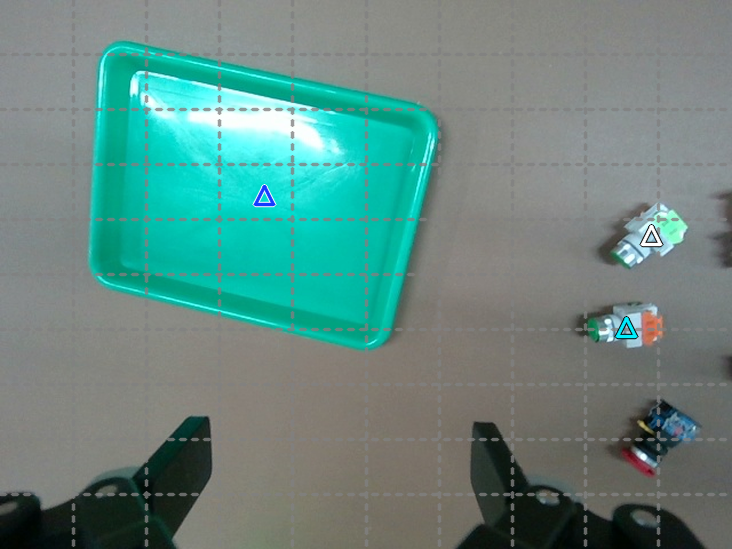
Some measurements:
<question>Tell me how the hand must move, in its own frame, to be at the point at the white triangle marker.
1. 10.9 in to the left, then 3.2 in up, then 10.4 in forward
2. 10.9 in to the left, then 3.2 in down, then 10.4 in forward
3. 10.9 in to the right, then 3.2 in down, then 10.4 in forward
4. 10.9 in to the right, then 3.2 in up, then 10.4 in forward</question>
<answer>4</answer>
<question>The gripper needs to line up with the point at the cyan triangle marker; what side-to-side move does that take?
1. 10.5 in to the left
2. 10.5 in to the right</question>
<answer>2</answer>
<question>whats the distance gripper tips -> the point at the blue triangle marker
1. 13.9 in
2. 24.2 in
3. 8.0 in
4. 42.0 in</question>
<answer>1</answer>
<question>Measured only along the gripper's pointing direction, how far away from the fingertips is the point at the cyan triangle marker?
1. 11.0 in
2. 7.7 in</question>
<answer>1</answer>
